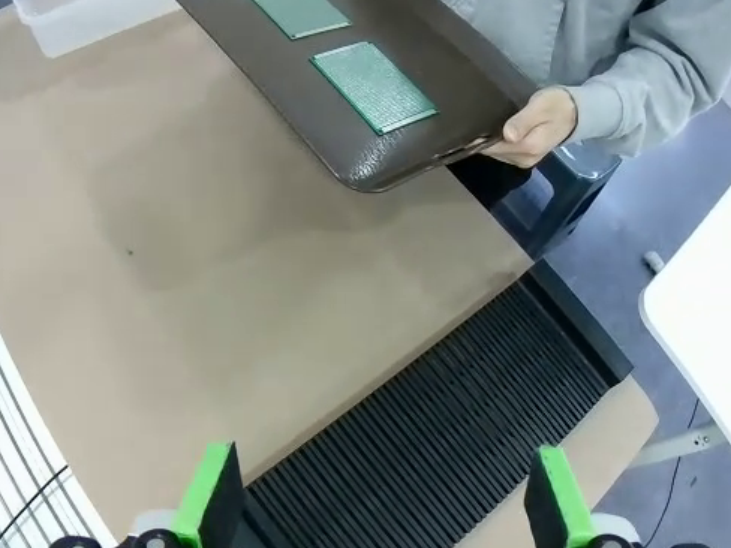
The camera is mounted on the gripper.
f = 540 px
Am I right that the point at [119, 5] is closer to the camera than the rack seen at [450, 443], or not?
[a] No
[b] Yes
[a] No

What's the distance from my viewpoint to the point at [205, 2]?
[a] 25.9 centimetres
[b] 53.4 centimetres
[b] 53.4 centimetres

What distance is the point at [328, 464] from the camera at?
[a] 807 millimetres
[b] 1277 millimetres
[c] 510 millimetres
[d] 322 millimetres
[c] 510 millimetres

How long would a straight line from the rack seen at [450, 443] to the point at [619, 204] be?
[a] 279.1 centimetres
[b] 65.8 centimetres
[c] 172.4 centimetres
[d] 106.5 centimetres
[c] 172.4 centimetres

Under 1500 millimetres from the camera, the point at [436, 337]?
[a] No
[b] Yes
[b] Yes

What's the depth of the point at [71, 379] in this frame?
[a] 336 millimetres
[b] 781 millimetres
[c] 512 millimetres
[c] 512 millimetres

